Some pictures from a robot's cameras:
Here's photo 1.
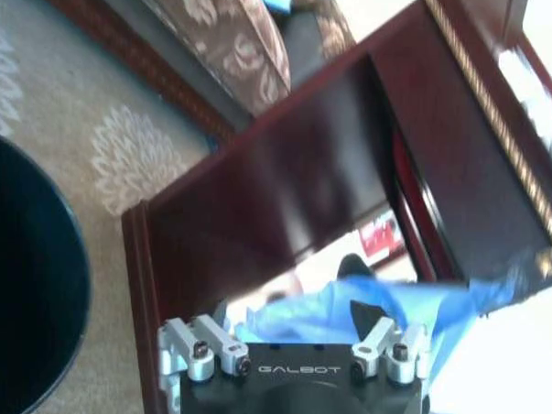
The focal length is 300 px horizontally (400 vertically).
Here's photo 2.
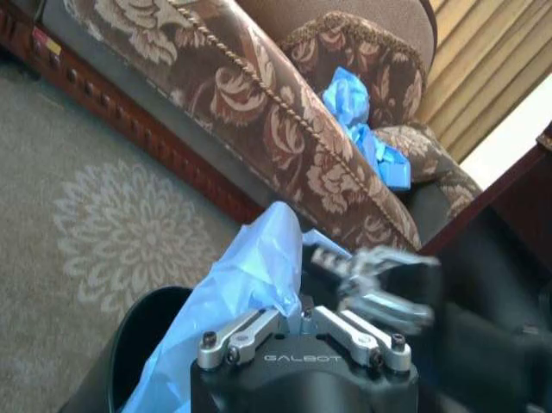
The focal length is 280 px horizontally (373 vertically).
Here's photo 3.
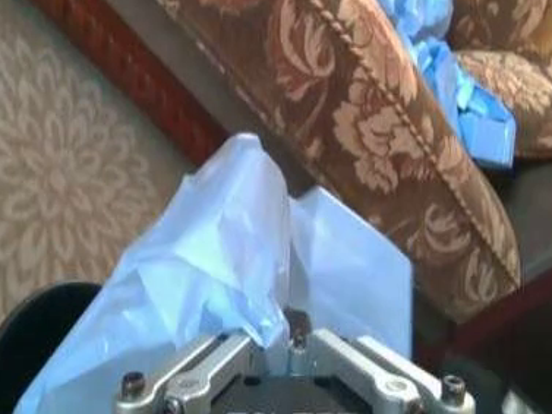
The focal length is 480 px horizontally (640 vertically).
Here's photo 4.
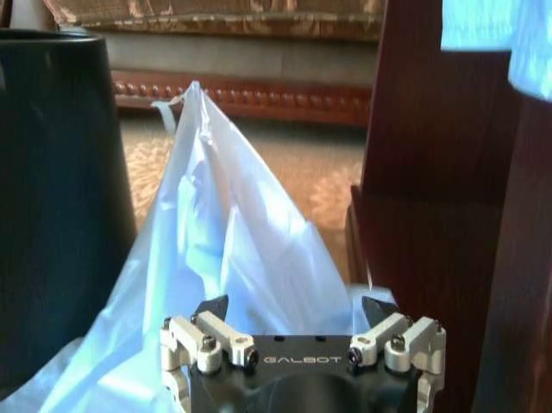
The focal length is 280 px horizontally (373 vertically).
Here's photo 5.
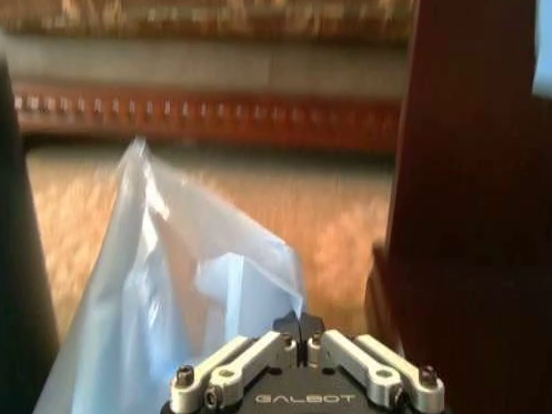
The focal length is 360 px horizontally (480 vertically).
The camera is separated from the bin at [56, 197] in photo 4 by 265 mm.
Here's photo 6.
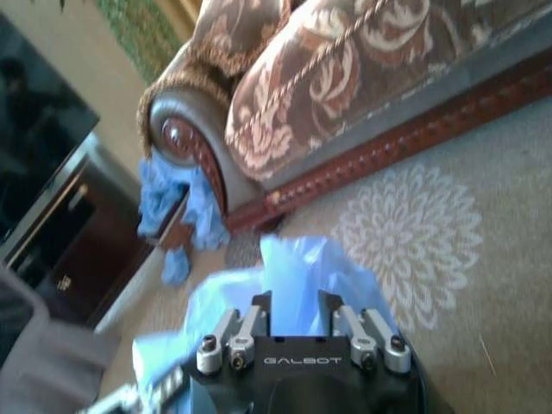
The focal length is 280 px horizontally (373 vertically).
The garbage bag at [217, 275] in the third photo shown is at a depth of 184 mm.
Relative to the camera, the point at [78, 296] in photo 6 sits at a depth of 1961 mm.
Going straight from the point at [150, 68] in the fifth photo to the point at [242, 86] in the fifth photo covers 199 mm.
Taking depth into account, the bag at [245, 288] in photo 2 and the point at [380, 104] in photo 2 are 1511 mm apart.
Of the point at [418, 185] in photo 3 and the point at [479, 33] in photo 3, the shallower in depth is the point at [418, 185] in photo 3.
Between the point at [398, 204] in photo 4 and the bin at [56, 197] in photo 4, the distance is 463 mm.
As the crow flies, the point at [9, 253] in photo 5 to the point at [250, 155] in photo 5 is 682 mm.
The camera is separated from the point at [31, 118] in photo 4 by 237 mm.
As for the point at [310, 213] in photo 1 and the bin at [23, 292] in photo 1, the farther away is the point at [310, 213] in photo 1.
